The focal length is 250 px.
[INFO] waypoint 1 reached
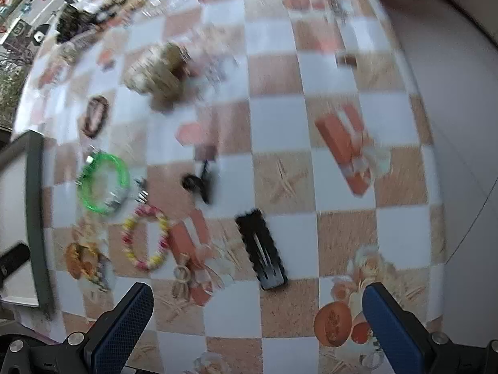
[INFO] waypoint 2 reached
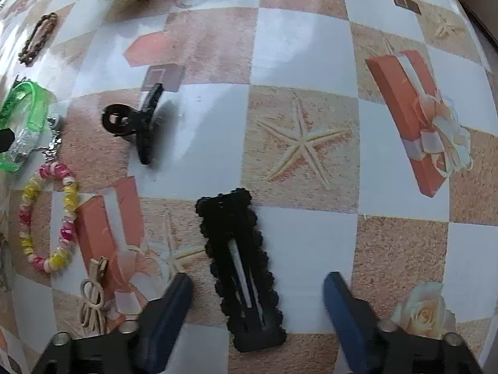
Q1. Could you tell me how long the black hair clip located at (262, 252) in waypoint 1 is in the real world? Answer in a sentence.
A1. The maximum extent of the black hair clip located at (262, 252) in waypoint 1 is roughly 8.3 cm.

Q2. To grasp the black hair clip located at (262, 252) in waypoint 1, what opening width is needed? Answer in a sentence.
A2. The estimated width of the black hair clip located at (262, 252) in waypoint 1 is 2.9 cm.

